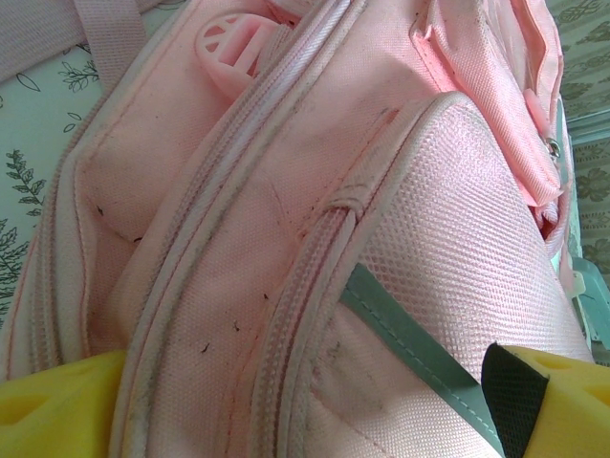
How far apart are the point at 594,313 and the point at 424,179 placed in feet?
2.002

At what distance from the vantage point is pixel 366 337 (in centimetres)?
8.5

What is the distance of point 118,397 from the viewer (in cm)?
8.1

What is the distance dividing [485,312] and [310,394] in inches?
2.32

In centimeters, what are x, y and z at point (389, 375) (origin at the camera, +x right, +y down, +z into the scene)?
(2.0, 3.5, 8.7)

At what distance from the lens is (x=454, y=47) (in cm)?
13.5

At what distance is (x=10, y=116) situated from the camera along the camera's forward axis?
13.6 centimetres

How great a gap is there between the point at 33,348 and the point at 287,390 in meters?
0.063

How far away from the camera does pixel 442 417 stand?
0.096 m

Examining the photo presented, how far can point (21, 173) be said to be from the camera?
13.6cm

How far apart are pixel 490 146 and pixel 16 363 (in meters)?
0.146

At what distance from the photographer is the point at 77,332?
3.60 inches

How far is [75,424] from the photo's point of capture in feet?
0.225

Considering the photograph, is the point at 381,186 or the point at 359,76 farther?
the point at 359,76

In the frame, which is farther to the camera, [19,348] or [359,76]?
[359,76]

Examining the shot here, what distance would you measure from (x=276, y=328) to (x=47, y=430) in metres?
0.043

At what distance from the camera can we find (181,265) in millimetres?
84

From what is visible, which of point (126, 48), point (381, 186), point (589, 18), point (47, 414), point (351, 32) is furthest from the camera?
point (589, 18)

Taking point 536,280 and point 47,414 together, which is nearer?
point 47,414

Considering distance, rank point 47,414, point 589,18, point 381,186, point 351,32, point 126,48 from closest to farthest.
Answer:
point 47,414 < point 381,186 < point 351,32 < point 126,48 < point 589,18

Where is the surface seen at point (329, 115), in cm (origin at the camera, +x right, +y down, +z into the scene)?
(0.7, -3.2, 10.5)

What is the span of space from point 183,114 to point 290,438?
99 mm

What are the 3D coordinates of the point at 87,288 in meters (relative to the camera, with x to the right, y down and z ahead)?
(-0.055, 0.015, 0.094)
